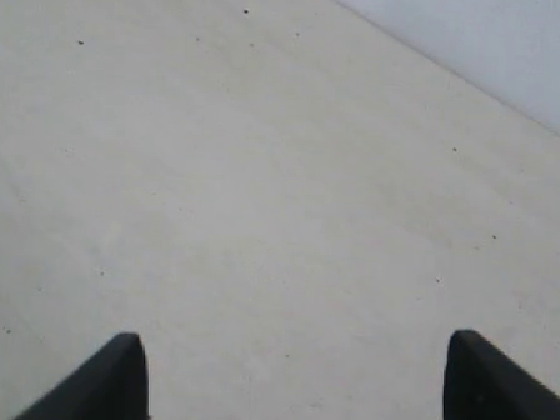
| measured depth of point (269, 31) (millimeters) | 365 |
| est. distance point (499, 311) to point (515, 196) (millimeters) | 68 |
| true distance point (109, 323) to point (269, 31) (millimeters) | 200 |
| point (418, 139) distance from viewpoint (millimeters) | 321 |
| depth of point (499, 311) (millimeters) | 263 |
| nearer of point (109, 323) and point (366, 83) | point (109, 323) |
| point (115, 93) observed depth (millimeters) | 325 |
